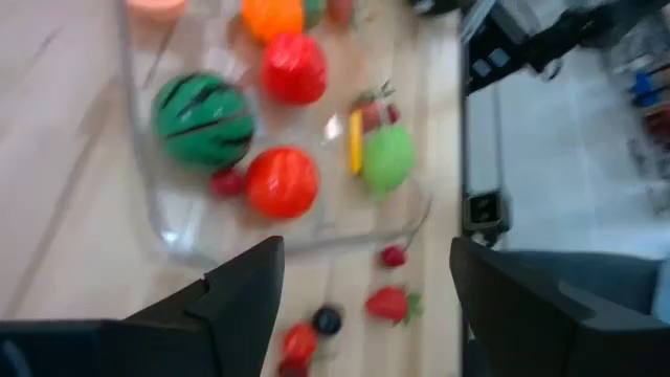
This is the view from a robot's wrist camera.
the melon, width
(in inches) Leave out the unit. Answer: 2.2
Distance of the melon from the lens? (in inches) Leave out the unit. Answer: 7.7
